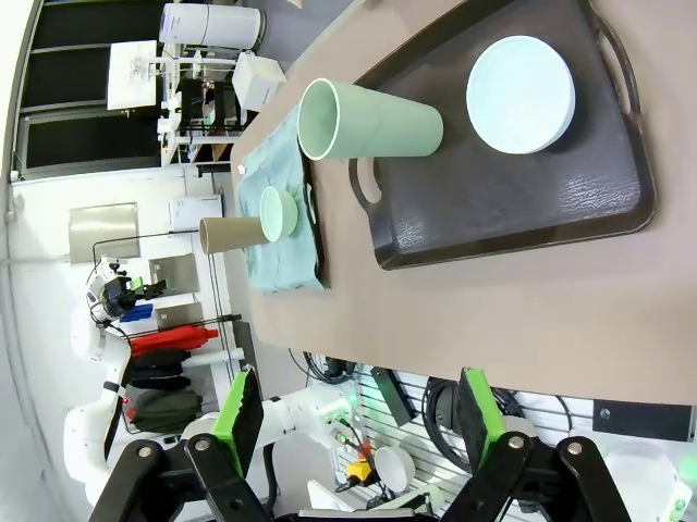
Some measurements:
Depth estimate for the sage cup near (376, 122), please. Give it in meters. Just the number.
0.4
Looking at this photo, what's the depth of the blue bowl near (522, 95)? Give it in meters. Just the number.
0.3
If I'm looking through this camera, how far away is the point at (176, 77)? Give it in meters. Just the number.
2.7
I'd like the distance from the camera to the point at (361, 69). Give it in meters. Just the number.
0.6
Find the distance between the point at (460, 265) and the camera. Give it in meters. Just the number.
0.5
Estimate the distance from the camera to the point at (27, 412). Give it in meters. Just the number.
2.9
